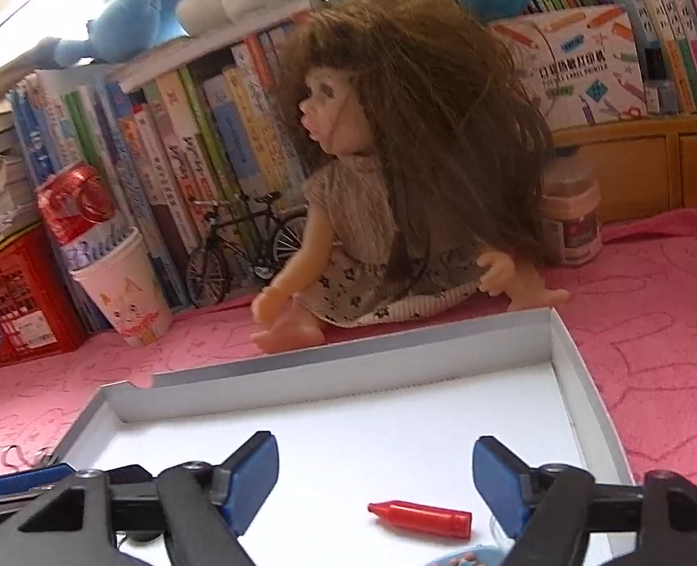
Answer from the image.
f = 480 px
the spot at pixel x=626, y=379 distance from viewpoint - 8.7 inches
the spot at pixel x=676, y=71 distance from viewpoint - 12.3 inches
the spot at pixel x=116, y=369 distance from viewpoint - 16.3 inches
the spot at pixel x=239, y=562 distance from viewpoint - 2.3 inches
